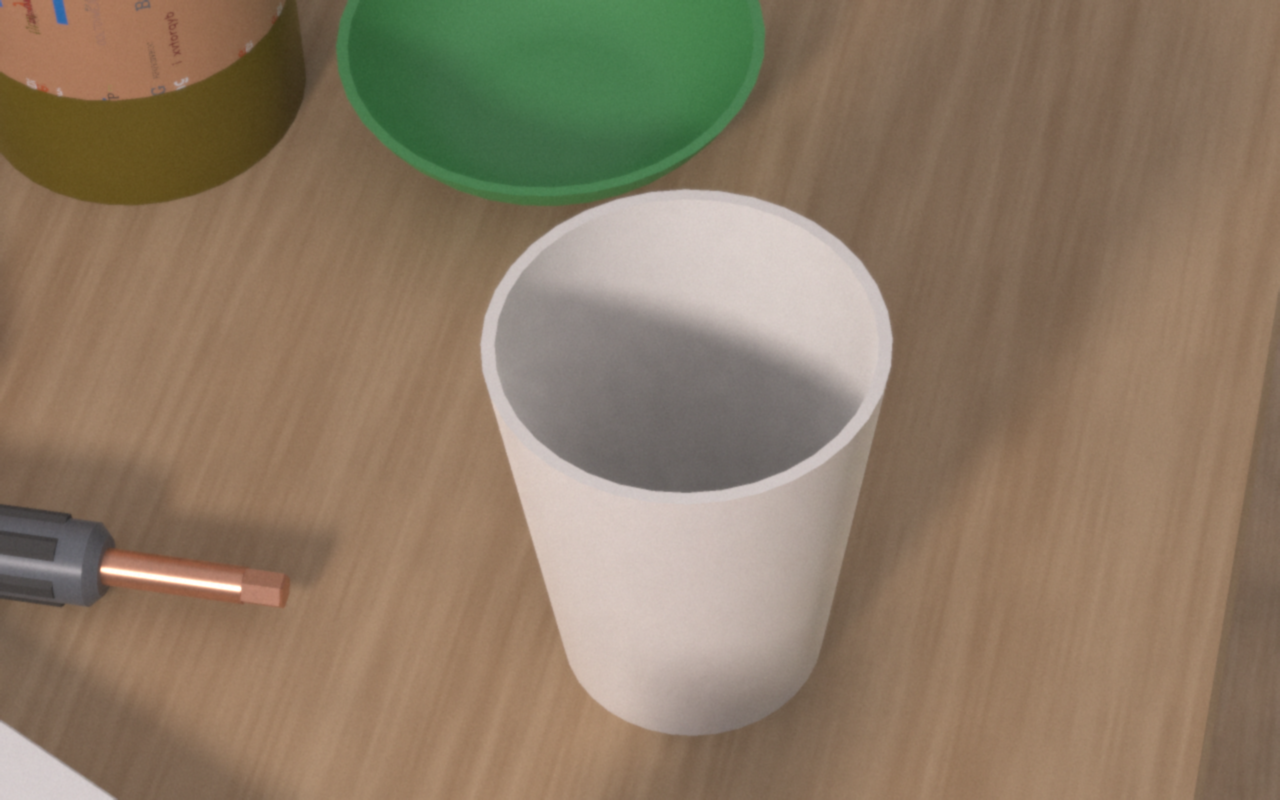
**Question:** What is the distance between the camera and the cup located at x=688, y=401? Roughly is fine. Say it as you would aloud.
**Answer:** Eight hundred forty-four millimetres

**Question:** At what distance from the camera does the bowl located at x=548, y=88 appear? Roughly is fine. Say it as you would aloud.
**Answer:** Nine hundred sixty-six millimetres

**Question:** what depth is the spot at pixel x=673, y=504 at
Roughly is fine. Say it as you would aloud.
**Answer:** Seven hundred forty-eight millimetres

